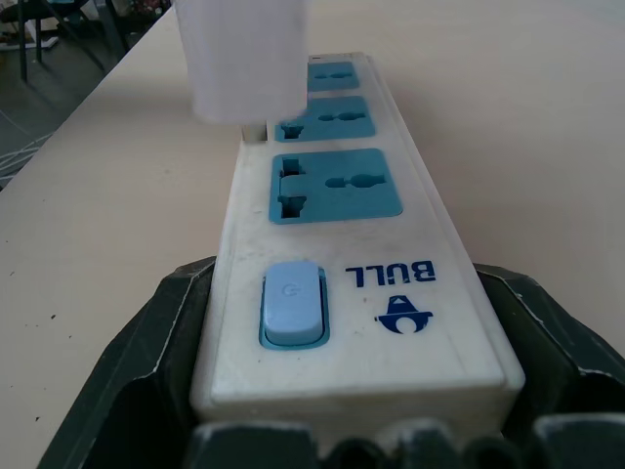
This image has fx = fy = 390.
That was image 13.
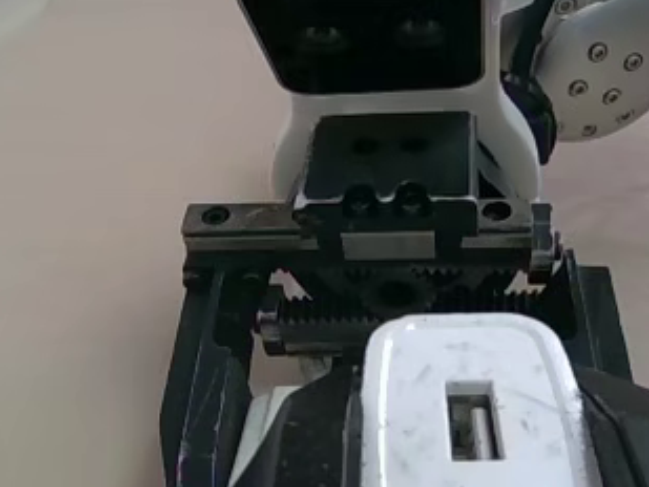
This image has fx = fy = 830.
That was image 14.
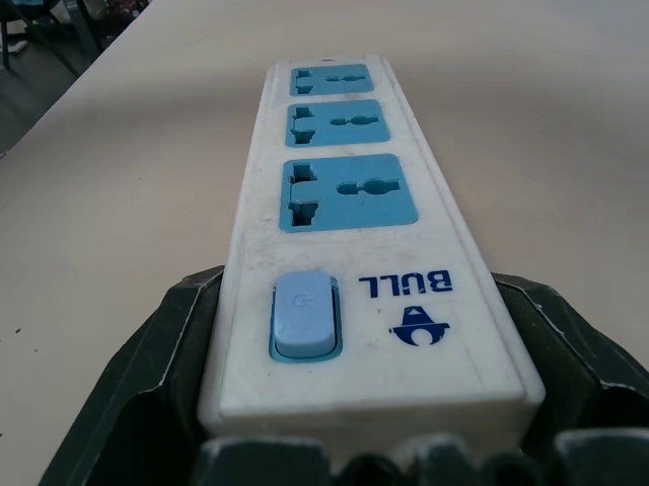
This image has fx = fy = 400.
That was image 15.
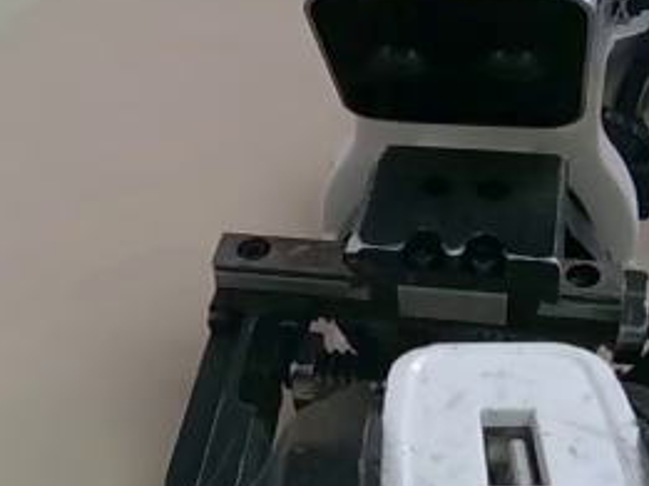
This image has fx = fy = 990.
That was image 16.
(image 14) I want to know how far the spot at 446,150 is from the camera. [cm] 16.9 centimetres
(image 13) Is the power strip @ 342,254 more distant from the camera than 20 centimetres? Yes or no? no
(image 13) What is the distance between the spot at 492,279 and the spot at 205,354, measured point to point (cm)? 5.8 centimetres
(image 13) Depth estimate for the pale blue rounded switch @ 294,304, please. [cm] 6.9 centimetres
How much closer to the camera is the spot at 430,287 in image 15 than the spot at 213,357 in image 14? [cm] 8.3 centimetres
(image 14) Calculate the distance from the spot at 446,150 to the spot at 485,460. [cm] 10.1 centimetres
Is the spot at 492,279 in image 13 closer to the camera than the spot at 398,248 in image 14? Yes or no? yes
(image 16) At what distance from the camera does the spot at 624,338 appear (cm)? 16.4 centimetres
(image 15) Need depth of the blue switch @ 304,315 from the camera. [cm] 7.0 centimetres
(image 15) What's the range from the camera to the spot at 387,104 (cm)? 14.3 centimetres
